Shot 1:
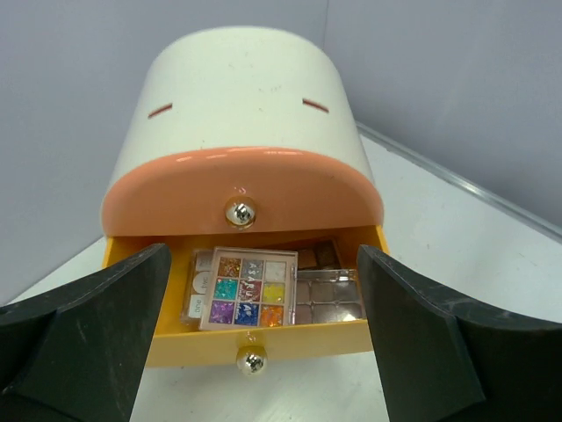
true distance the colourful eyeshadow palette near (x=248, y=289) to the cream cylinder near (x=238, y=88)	152 millimetres.
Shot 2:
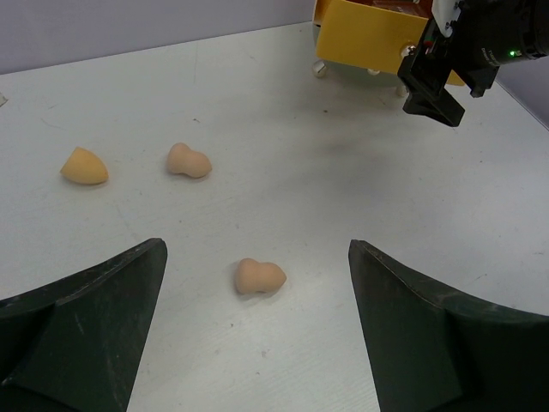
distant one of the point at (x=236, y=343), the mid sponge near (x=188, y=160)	The mid sponge near (x=188, y=160).
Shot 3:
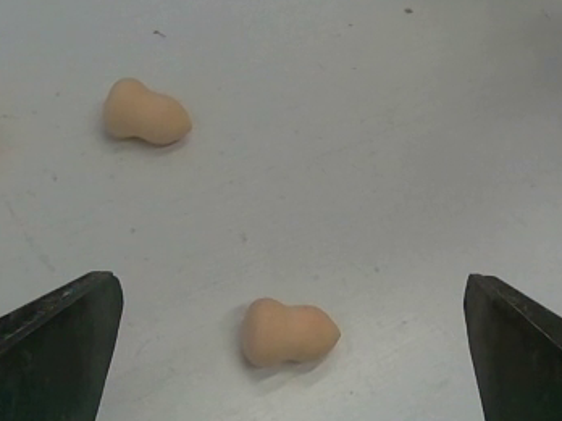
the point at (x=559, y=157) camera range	474 millimetres.
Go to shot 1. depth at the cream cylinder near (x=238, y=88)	250 millimetres.
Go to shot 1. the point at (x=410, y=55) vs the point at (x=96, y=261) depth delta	68 millimetres.
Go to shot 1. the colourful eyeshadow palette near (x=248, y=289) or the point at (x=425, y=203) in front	The colourful eyeshadow palette near (x=248, y=289).
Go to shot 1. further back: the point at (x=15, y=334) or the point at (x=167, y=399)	The point at (x=167, y=399).
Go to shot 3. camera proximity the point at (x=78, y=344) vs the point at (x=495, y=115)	The point at (x=78, y=344).
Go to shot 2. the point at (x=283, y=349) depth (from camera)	360 millimetres.
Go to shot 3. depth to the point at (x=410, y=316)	400 millimetres.
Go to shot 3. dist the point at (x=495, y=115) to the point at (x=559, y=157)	58 millimetres.
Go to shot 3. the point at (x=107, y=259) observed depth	396 millimetres.
